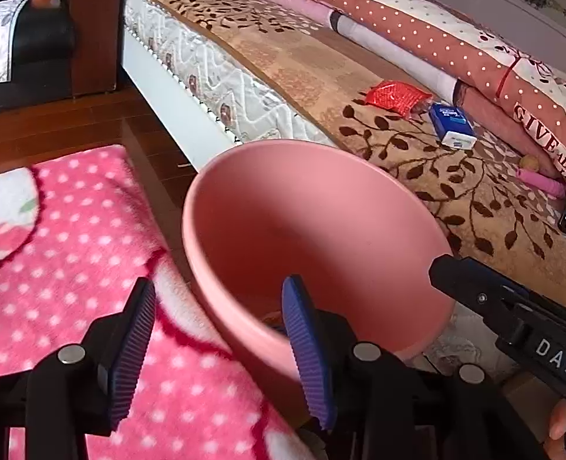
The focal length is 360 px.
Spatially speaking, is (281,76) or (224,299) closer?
(224,299)

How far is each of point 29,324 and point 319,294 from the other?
0.330 metres

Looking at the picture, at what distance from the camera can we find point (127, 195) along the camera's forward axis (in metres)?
0.272

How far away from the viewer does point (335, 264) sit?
0.419 metres

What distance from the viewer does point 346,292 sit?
42.3 cm

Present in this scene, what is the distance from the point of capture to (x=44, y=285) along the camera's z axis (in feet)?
0.665

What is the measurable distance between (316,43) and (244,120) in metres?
0.212

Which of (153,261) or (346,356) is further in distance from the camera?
(153,261)

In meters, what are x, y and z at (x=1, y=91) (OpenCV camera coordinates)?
(-0.969, -0.473, 0.910)

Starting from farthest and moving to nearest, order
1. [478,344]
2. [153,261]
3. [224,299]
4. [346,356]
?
1. [478,344]
2. [153,261]
3. [224,299]
4. [346,356]

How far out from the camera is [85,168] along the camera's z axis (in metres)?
0.271

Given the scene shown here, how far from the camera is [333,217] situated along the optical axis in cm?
38.8

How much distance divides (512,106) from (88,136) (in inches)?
46.24

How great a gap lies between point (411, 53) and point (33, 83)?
120.4cm

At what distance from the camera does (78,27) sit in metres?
0.949

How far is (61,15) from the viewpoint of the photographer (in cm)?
90.1

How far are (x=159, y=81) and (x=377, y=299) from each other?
2.926 feet

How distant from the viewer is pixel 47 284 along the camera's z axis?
0.670 ft

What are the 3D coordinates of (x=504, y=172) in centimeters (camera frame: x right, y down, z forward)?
(33.8, -7.5, 46.8)

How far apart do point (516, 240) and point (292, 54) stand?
46.8cm

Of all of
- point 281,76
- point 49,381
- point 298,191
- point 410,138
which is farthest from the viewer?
point 281,76

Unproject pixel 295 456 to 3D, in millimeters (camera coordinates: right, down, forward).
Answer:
(12, 127, 175)
